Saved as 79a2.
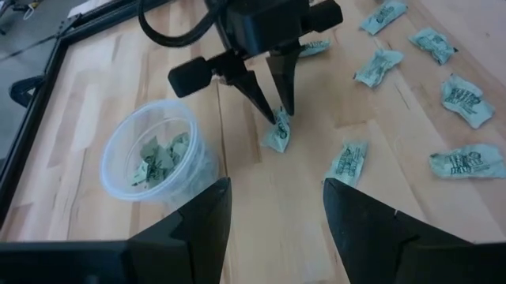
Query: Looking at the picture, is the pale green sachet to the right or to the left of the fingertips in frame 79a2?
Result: Right
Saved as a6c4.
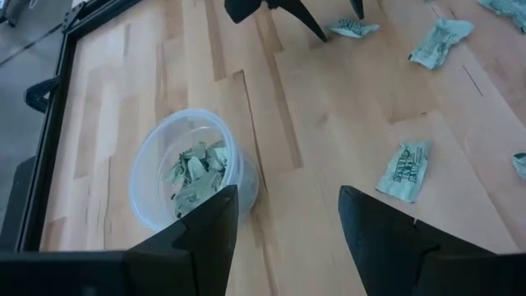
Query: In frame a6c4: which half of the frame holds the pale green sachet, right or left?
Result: Right
